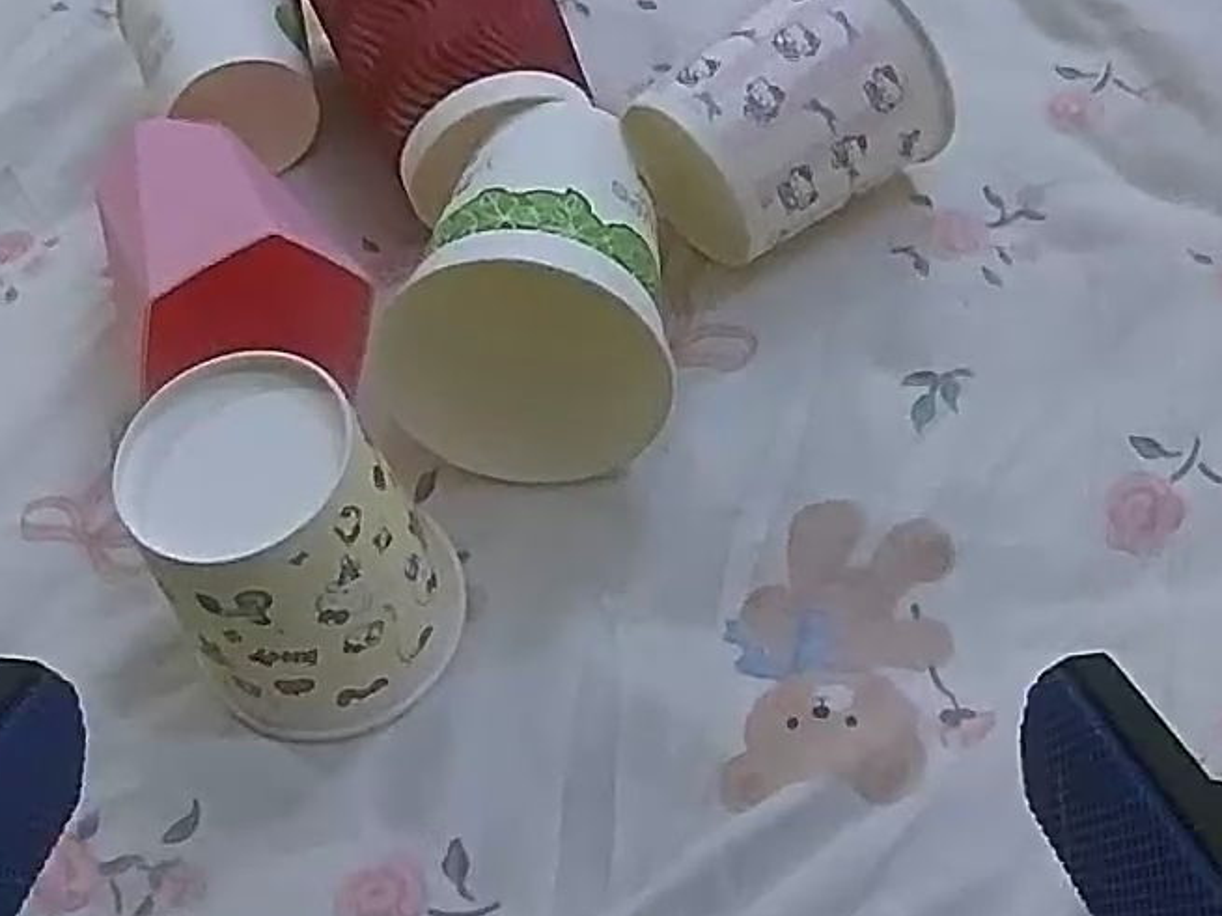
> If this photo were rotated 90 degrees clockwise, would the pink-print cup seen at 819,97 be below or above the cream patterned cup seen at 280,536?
below
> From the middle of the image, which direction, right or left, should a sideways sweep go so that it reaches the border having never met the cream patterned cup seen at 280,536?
right
